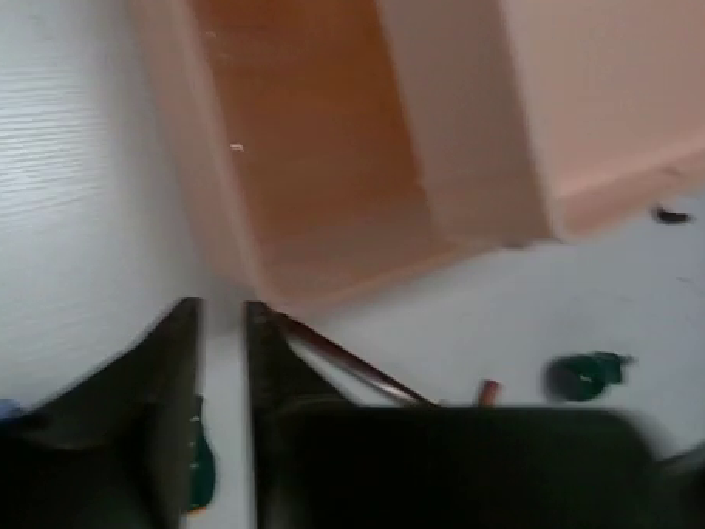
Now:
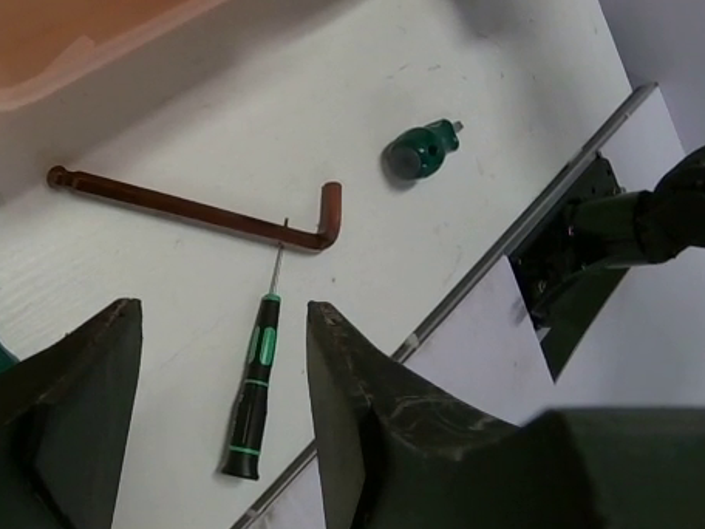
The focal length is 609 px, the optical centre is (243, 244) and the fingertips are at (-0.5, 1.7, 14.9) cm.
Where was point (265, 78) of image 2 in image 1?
[462, 278]
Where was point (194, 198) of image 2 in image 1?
[374, 365]
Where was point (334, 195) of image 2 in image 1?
[489, 392]
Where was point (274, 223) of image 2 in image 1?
[429, 400]
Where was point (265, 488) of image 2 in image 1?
out of view
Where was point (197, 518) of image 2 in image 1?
out of view
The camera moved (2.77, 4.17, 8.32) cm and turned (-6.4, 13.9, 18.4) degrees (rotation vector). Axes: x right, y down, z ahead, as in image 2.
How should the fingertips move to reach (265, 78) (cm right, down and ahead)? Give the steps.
Same point in image 1: (462, 278)
Lens distortion: small
With the camera's turn undone = (462, 278) rotated by (6.4, -13.9, -18.4) degrees = (298, 166)
Disparity in y = 166 - 78 = 88 px
Pixels from centre = 166 - 244 = -78 px
Depth = (focal length * move down - pixels from centre * move ahead) / disparity = (609 * 4.17 - (-78) * 8.32) / 88 = (2539.53 - (-648.96)) / 88 = 3188.49 / 88 = 36.2 cm
Right of the camera = (x - centre x) * depth / focal length = (265 - 243) * 36.2 / 609 = 1.3 cm
Down from the camera = (y - centre y) * depth / focal length = (78 - 244) * 36.2 / 609 = -9.9 cm
From the fingertips = (right, down, depth) - fingertips = (1.3, -9.9, 36.2) - (-0.5, 1.7, 14.9) = (1.8, -11.6, 21.3) cm
If I closed now, would that point be between the fingertips? no
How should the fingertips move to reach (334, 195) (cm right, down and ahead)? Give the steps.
Same point in image 1: (489, 392)
Lens distortion: small
With the camera's turn undone = (489, 392) rotated by (6.4, -13.9, -18.4) degrees = (350, 260)
Disparity in y = 260 - 195 = 65 px
Pixels from centre = 260 - 244 = 16 px
Depth = (focal length * move down - pixels from centre * move ahead) / disparity = (609 * 4.17 - 16 * 8.32) / 65 = (2539.53 - 133.12) / 65 = 2406.41 / 65 = 37.0 cm
Right of the camera = (x - centre x) * depth / focal length = (334 - 243) * 37.0 / 609 = 5.5 cm
Down from the camera = (y - centre y) * depth / focal length = (195 - 244) * 37.0 / 609 = -3.0 cm
From the fingertips = (right, down, depth) - fingertips = (5.5, -3.0, 37.0) - (-0.5, 1.7, 14.9) = (6.0, -4.7, 22.1) cm
If I closed now, would that point be between the fingertips? no
